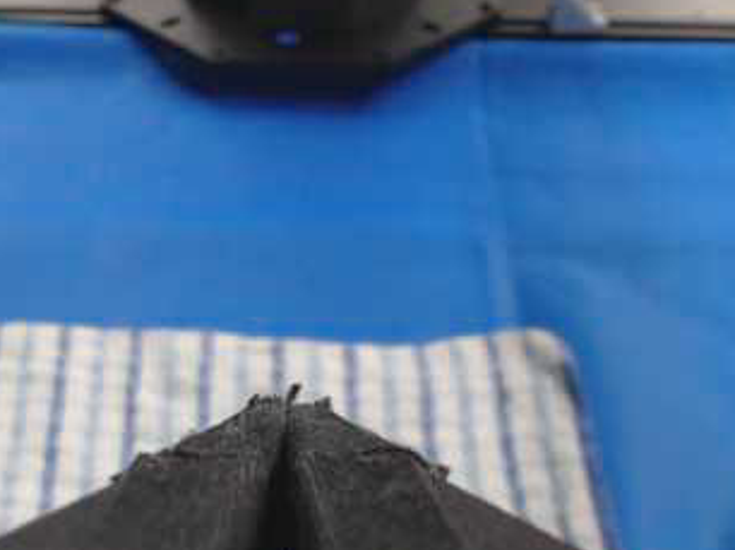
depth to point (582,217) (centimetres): 67.4
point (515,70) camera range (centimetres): 75.9
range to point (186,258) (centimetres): 62.7
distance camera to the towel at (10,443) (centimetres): 53.1
